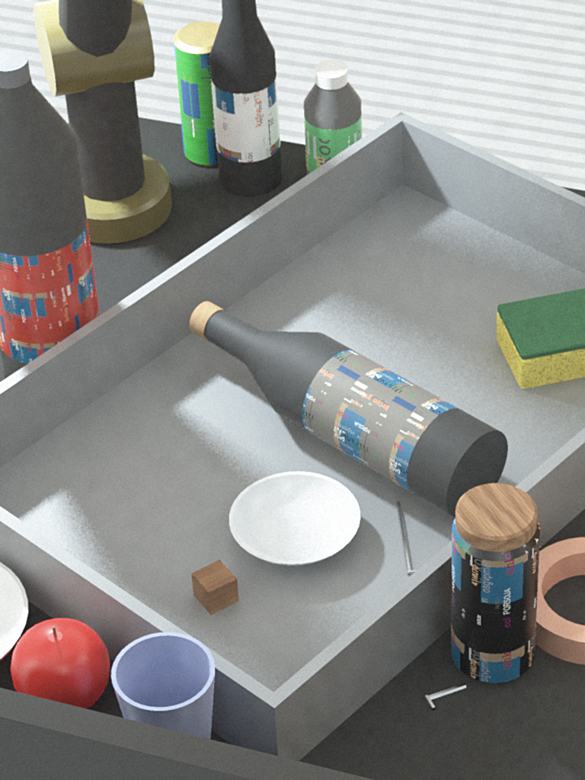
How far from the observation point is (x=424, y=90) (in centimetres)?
366.0

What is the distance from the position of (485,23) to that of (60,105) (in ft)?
2.457

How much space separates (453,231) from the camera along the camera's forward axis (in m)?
2.014

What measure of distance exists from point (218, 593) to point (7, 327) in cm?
31.9

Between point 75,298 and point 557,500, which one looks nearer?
point 557,500

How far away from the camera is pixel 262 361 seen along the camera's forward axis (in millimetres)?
1803

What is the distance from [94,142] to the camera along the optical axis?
1976mm

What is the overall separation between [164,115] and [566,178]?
67.7 cm

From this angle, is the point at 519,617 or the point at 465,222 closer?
the point at 519,617

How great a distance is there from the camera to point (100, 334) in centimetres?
182.6

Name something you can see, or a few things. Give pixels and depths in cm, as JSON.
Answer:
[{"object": "cup", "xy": [166, 682], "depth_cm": 155.6}, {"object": "bottle", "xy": [363, 408], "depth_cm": 173.5}]

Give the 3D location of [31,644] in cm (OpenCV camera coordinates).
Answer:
(-18.6, 18.2, 157.4)

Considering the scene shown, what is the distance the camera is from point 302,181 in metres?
1.960

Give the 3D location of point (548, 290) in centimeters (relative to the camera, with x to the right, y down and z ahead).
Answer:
(22.6, -8.8, 194.4)

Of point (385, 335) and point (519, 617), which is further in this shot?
point (385, 335)

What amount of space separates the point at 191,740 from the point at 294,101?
8.168 feet

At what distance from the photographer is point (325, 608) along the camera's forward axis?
1.668m

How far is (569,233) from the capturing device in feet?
6.385
